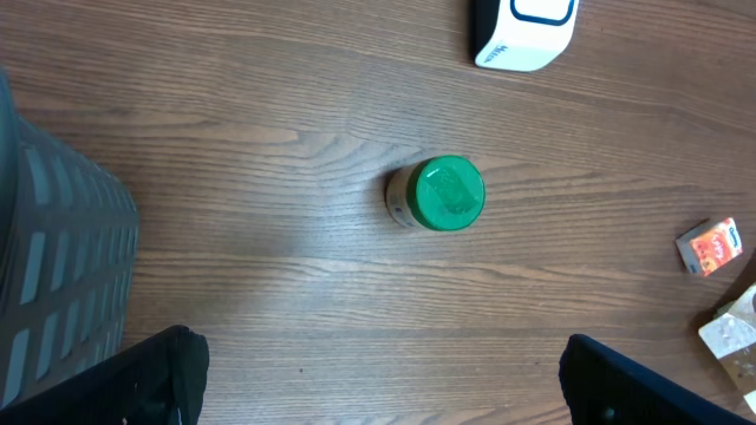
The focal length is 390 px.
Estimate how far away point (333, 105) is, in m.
0.384
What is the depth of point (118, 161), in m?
0.332
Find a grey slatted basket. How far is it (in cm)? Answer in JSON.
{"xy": [69, 216], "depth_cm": 17.5}
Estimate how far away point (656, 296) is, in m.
0.500
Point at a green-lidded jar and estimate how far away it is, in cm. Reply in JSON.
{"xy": [437, 188], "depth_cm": 32.1}
